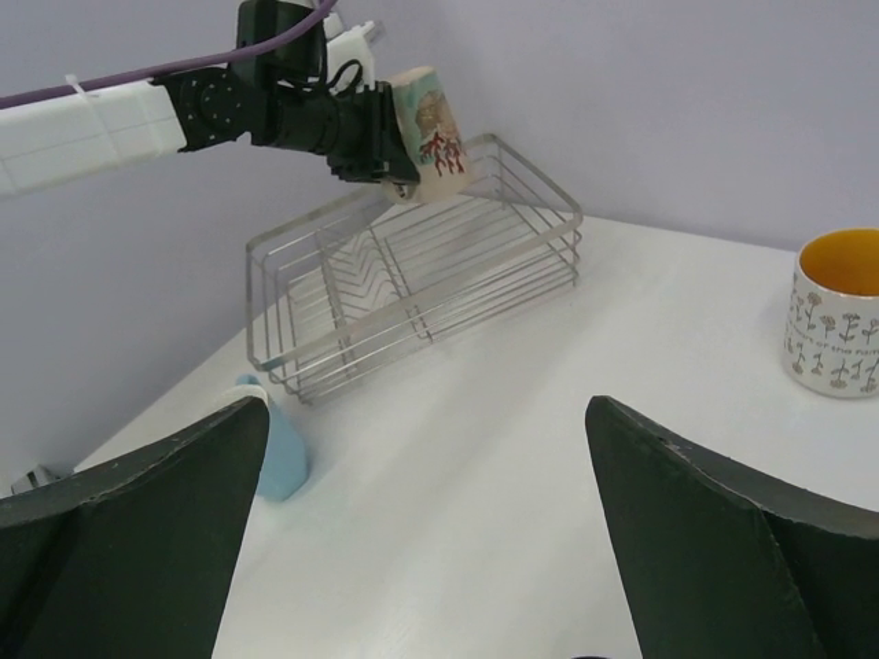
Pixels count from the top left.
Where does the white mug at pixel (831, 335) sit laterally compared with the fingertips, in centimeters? 31.1 cm right.
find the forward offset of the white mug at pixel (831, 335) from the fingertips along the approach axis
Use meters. 0.185 m along the approach axis.
